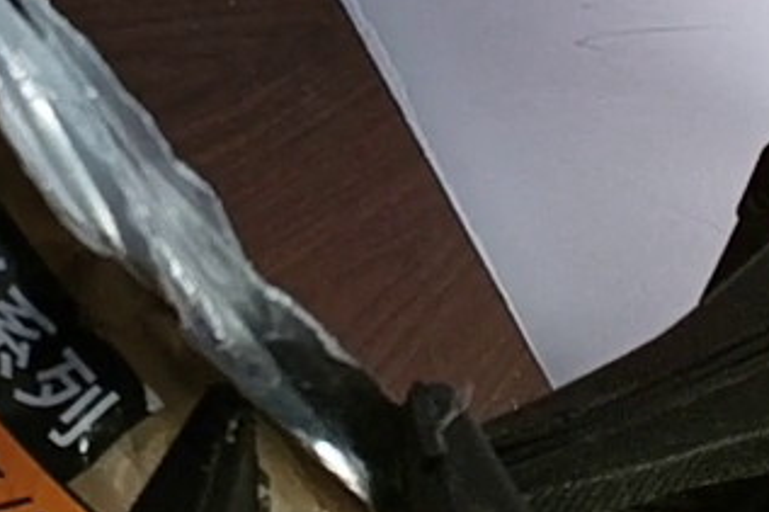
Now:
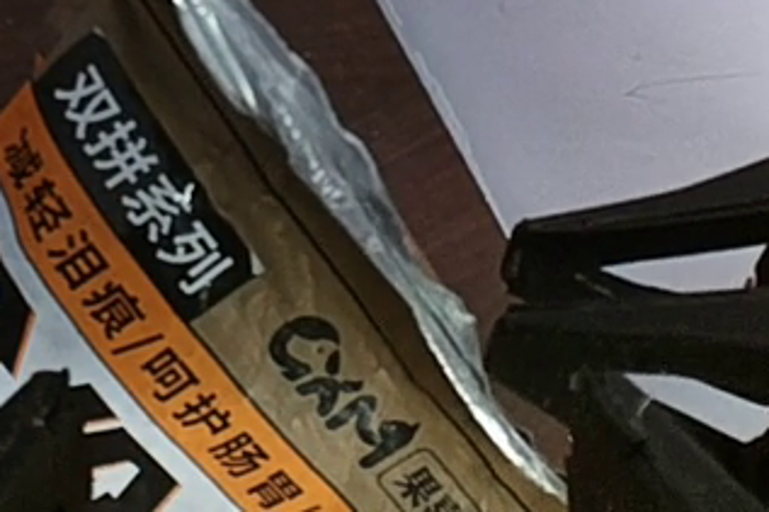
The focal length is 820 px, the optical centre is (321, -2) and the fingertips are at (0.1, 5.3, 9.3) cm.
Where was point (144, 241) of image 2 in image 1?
out of view
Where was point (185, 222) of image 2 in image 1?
[50, 349]
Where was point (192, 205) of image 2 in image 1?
[58, 325]
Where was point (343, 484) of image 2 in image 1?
out of view
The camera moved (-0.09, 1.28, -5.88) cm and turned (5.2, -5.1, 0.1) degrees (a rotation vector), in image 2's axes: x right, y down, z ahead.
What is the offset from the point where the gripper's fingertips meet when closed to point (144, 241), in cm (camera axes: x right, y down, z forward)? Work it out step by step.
Same point in image 1: out of view, so can't triangulate
Depth ≈ 15.6 cm
Right of the camera ≈ -3.5 cm
Down from the camera ≈ 4.8 cm
Offset = (right, down, depth) - fingertips = (-3.5, 4.8, 15.6) - (0.1, 5.3, 9.3) = (-3.6, -0.5, 6.3) cm
Would closing now pinch that exact spot? no
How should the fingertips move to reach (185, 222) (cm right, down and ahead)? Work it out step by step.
Same point in image 1: (50, 349)
Lens distortion: too large to triangulate
Depth ≈ 15.5 cm
Right of the camera ≈ -2.7 cm
Down from the camera ≈ 4.4 cm
Offset = (right, down, depth) - fingertips = (-2.7, 4.4, 15.5) - (0.1, 5.3, 9.3) = (-2.8, -0.9, 6.2) cm
Would closing now pinch that exact spot? no
